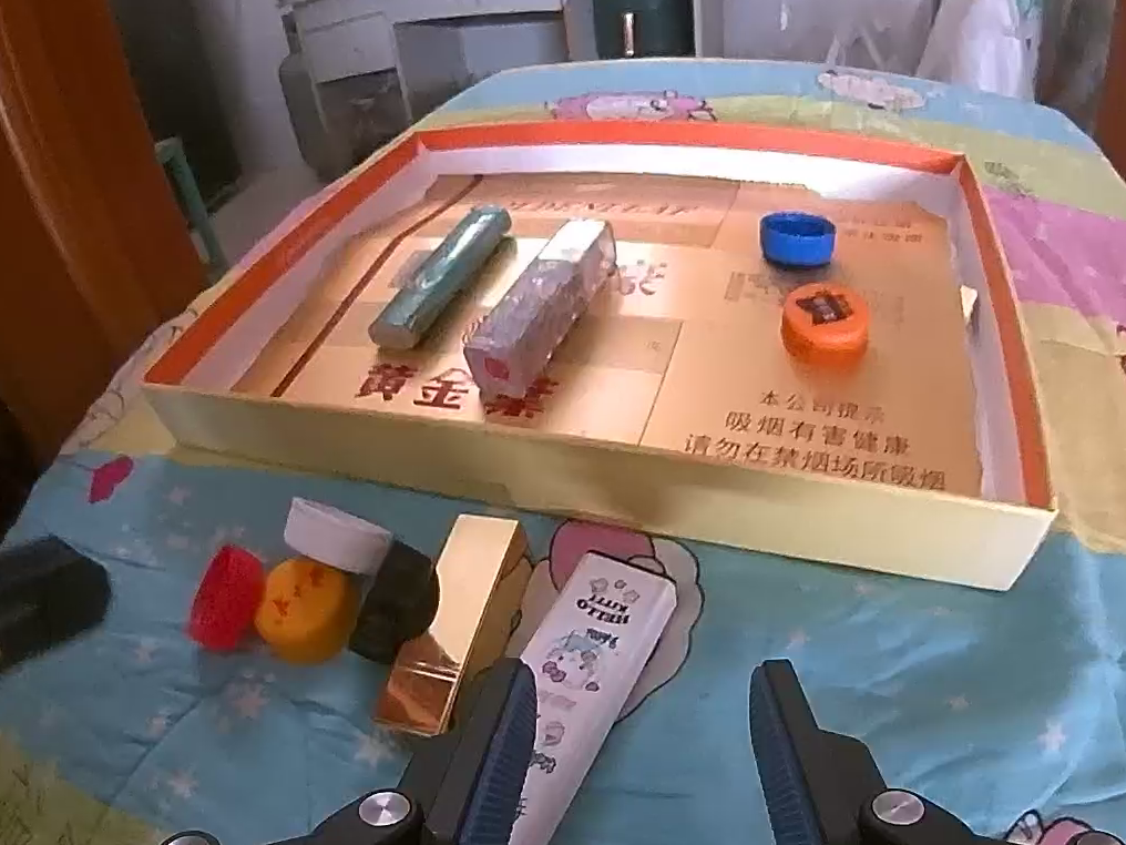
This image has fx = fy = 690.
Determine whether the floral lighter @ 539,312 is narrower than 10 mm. no
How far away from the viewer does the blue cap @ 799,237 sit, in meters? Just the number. 0.240
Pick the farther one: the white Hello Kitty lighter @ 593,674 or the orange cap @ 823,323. orange cap
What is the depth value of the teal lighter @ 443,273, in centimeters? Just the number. 25.3
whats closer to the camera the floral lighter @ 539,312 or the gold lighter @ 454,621 gold lighter
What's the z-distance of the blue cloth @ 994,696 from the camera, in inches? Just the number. 5.7
